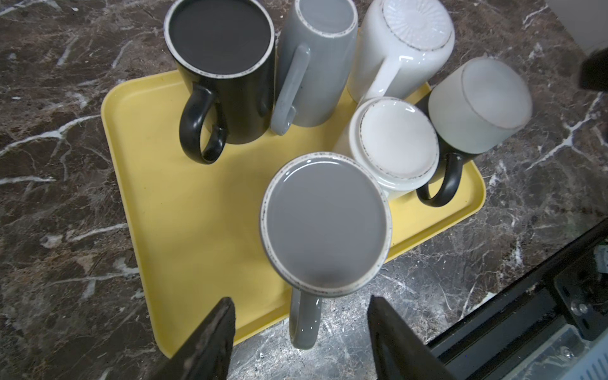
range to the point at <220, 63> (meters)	0.15
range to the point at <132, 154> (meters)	0.22
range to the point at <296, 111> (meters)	0.23
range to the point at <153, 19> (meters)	0.27
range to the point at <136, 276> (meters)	0.20
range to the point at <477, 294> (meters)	0.24
